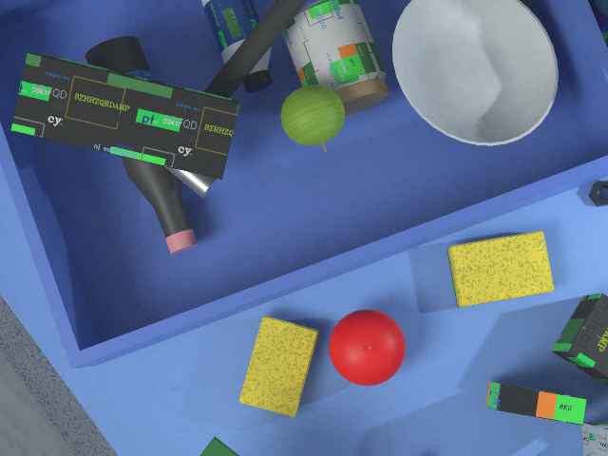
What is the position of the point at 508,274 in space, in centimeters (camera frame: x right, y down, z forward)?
(21.6, 4.9, 111.5)

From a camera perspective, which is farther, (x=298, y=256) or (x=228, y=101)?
(x=298, y=256)

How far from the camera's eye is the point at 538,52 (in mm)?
1106

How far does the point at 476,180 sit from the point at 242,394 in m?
0.341

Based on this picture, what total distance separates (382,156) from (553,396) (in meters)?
0.312

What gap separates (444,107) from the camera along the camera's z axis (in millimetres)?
1087

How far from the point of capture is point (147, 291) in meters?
1.139

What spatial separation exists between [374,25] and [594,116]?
0.844ft

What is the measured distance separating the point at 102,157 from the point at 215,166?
201 mm

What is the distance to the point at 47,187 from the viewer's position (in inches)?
45.32

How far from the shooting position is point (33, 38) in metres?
1.169

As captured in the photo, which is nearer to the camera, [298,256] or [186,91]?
[186,91]

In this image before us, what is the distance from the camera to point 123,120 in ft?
3.259

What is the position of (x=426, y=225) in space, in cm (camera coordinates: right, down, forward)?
(11.9, -0.2, 102.8)

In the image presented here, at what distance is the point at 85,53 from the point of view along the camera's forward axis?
1167mm

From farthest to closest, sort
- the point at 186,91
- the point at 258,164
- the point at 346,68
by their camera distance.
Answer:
1. the point at 258,164
2. the point at 346,68
3. the point at 186,91

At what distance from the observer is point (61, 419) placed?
2.025m
